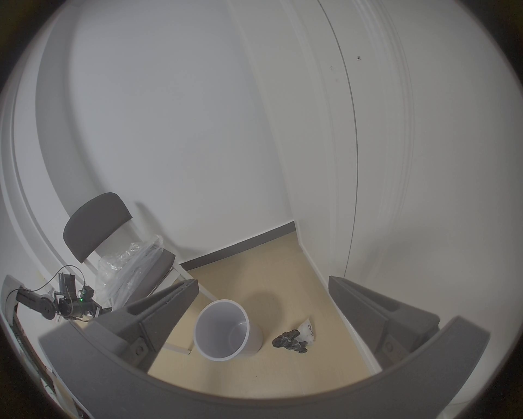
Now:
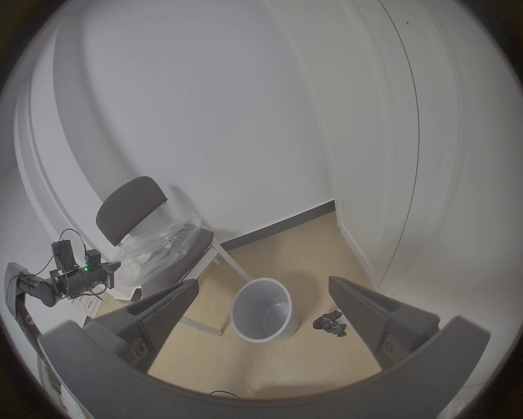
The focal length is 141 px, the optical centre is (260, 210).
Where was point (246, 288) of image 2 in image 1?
[208, 309]
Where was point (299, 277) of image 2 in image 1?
[262, 296]
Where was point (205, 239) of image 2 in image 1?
[167, 261]
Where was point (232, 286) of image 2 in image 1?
[197, 306]
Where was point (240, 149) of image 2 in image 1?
[205, 171]
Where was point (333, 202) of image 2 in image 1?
[293, 223]
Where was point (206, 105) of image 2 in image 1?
[175, 125]
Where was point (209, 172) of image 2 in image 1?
[174, 192]
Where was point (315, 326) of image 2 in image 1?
[274, 345]
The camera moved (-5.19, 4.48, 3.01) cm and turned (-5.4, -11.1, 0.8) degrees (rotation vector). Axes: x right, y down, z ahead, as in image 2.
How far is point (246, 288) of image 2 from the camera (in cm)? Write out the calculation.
In image 1: (208, 309)
Lens distortion: too large to triangulate
Depth ~ 51.0 cm
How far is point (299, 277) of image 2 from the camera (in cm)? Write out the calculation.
In image 1: (262, 296)
Lens distortion: too large to triangulate
Depth ~ 68.7 cm
